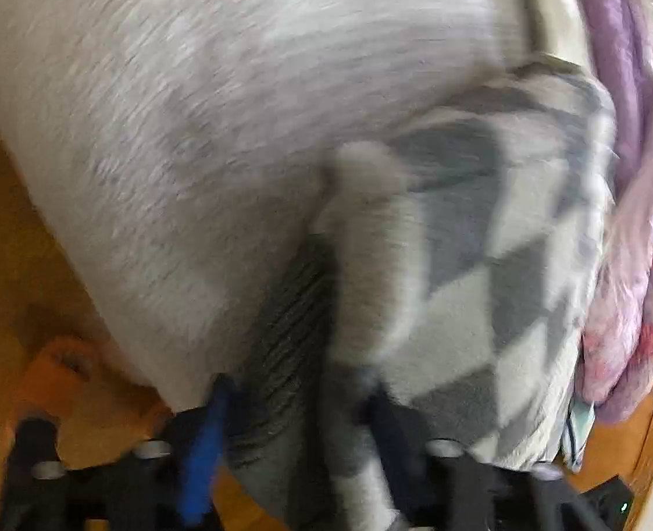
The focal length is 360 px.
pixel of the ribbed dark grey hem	(x=286, y=324)
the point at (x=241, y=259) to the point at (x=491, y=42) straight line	20.1 cm
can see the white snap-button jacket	false
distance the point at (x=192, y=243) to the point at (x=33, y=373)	57.7 cm
